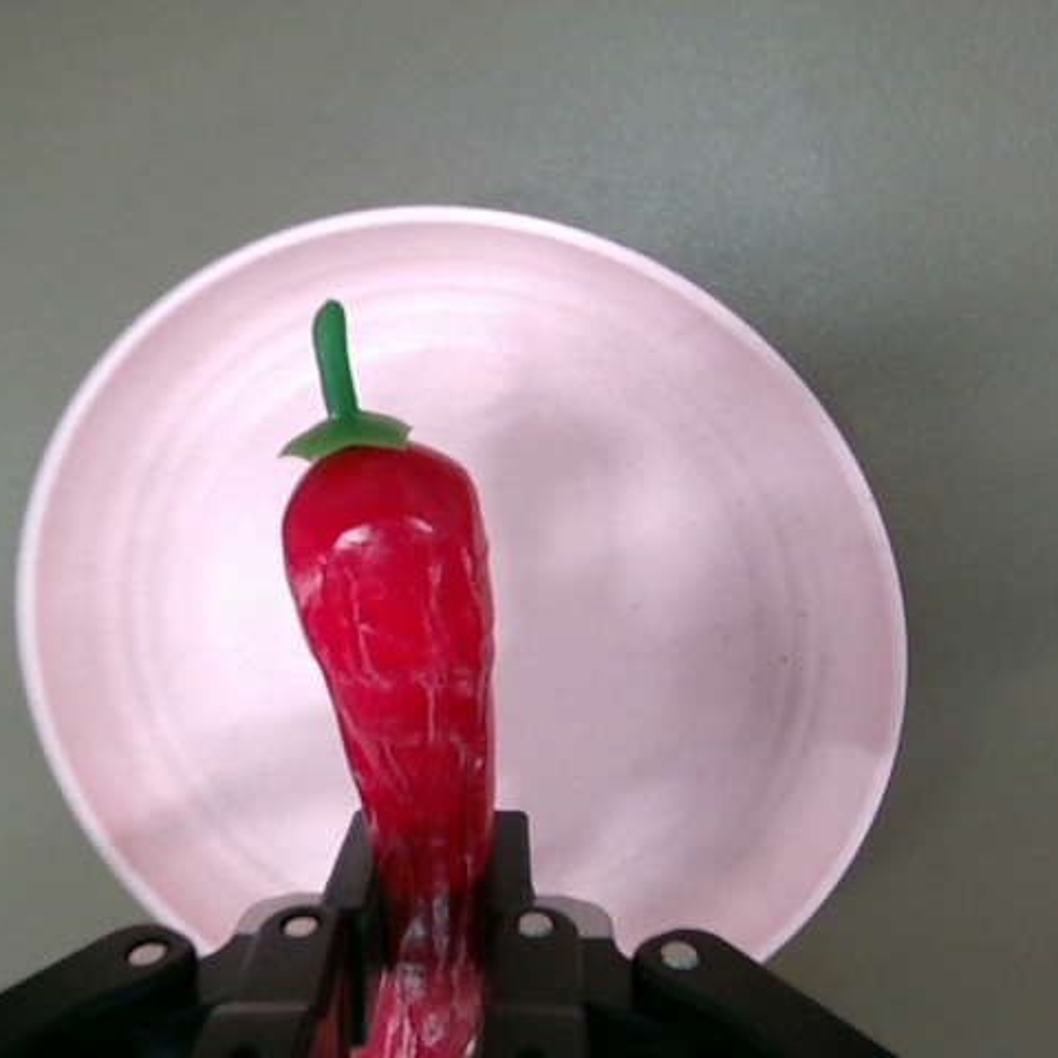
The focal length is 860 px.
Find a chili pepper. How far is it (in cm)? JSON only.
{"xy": [384, 538], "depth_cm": 11.2}
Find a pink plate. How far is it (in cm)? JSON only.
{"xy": [702, 671], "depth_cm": 19.5}
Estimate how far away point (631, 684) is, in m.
0.20
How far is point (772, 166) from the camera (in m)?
0.17
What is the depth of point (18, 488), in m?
0.22
